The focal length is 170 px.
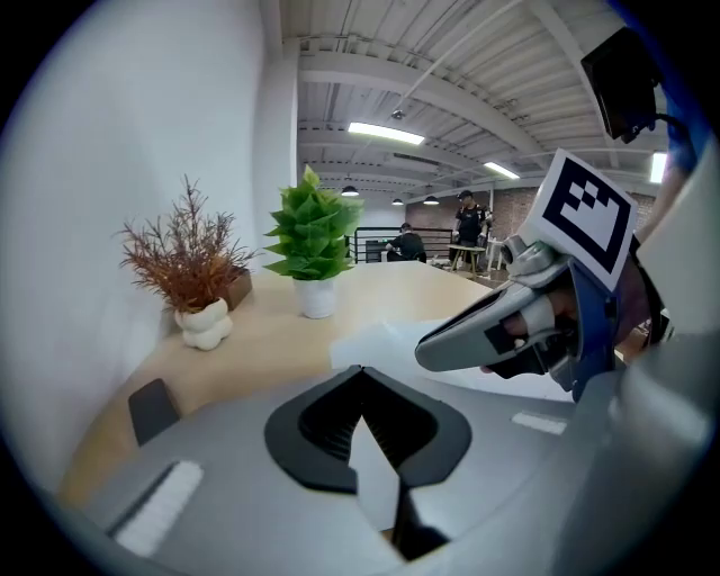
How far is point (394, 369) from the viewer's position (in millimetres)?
235

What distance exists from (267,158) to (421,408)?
1.54m

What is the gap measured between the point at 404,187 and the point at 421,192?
0.65 meters

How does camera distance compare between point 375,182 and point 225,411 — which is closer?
point 225,411

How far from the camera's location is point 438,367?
0.12 meters

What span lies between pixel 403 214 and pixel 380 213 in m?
0.81

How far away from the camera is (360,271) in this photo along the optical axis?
75.6 cm

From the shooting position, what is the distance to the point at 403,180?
482.6cm

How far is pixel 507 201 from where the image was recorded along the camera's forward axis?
3.54 m

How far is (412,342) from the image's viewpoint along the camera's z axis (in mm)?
288

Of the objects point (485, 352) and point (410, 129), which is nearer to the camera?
point (485, 352)

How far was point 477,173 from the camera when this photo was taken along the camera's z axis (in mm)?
3695

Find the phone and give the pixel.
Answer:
[152,408]

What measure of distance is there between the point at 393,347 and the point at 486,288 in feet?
1.64

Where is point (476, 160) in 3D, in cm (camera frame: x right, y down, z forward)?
(314.8, -328.9, 335.7)

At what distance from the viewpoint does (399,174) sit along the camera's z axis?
4586 mm

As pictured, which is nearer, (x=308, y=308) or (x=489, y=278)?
(x=308, y=308)

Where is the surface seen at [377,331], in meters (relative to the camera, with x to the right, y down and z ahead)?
(0.039, 0.095, 0.329)
